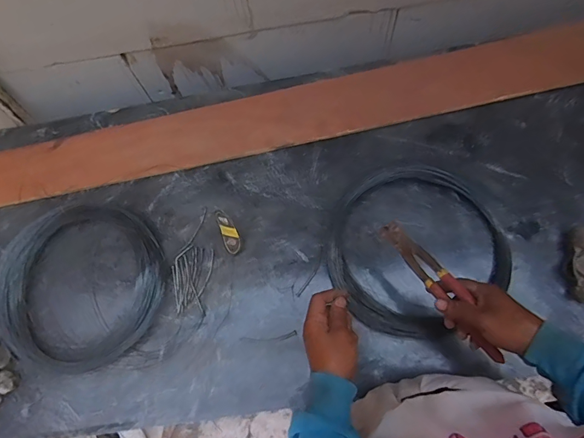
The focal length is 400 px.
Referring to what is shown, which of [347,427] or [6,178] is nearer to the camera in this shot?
[347,427]

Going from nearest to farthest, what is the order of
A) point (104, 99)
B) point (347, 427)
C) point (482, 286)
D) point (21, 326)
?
point (347, 427) → point (482, 286) → point (21, 326) → point (104, 99)

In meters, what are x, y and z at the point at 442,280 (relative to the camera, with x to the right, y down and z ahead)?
(0.198, 0.080, 0.535)

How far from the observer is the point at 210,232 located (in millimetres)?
729

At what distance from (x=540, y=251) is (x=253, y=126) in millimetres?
547

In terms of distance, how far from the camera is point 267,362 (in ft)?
2.160

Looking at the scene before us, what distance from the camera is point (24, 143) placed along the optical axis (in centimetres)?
81.5

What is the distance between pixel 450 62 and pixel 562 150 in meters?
0.252

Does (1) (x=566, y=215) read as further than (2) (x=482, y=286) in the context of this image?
Yes

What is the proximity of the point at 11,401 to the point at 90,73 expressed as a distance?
675 mm

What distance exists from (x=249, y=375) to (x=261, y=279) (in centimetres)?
15.9

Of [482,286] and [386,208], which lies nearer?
[482,286]

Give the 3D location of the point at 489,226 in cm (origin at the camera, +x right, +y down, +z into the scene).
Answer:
(33.3, 1.3, 68.9)

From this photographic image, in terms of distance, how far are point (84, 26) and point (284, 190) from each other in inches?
19.90

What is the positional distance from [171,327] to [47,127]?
1.641 feet

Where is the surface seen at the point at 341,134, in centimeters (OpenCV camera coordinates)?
(9.4, -16.0, 76.2)

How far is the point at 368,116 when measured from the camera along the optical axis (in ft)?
2.520

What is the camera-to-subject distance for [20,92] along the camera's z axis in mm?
884

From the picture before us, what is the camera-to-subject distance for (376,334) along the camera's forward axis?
2.154ft

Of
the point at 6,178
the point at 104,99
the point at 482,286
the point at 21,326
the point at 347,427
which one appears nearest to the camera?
the point at 347,427

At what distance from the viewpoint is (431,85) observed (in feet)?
2.592

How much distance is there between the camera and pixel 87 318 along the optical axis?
2.308ft

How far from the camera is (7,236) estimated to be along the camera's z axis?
0.762m
